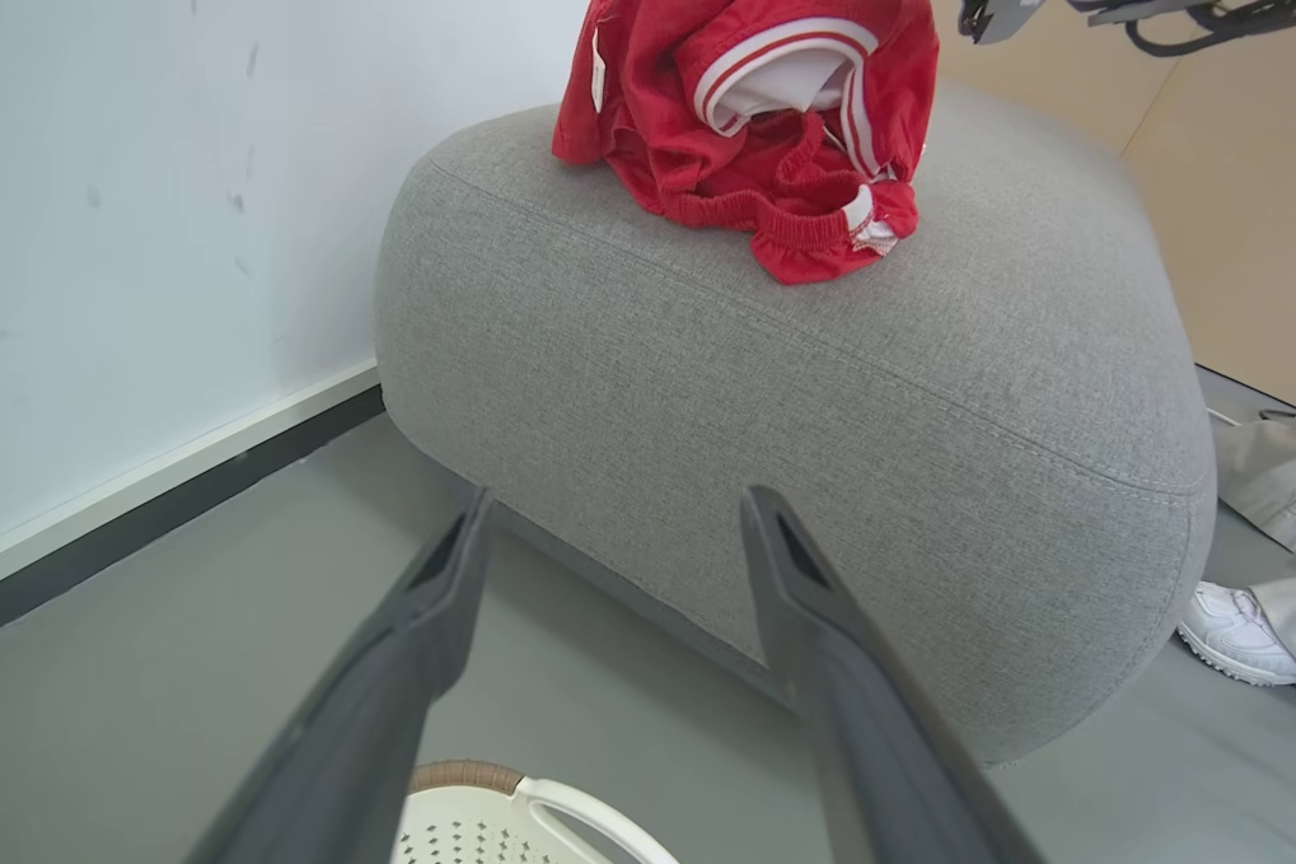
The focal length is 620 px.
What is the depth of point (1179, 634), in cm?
64.3
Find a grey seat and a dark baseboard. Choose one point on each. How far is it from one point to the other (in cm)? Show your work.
Grey seat: at (815, 382), depth ≈ 32.3 cm
Dark baseboard: at (54, 559), depth ≈ 42.8 cm
Gap across the image ≈ 53.0 cm
Depth gap = 42.8 − 32.3 = 10.5 cm
Straight-line distance = √(gap across the image² + depth gap²) = √(53.0² + 10.5²) = 54.0 cm
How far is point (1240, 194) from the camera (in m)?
1.047
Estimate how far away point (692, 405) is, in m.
0.349
